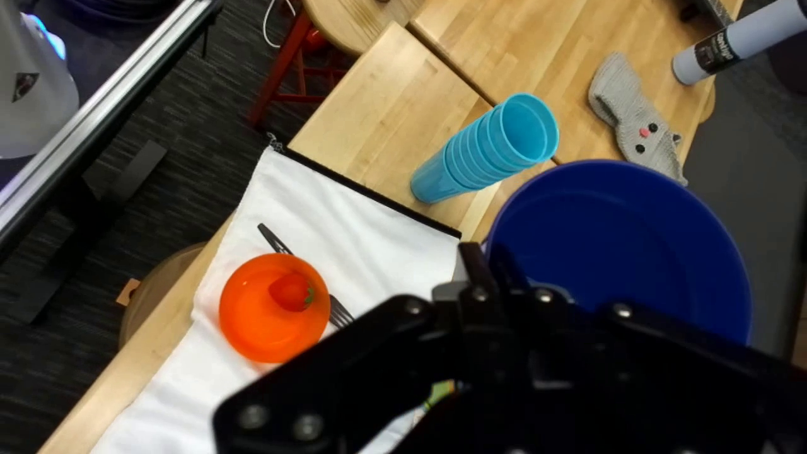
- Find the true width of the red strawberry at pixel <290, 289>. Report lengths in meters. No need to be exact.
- 0.04 meters
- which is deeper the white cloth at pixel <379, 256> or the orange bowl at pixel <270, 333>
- the white cloth
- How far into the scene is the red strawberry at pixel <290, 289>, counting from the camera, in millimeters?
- 522 millimeters
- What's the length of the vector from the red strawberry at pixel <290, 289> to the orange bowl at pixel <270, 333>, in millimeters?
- 57 millimeters
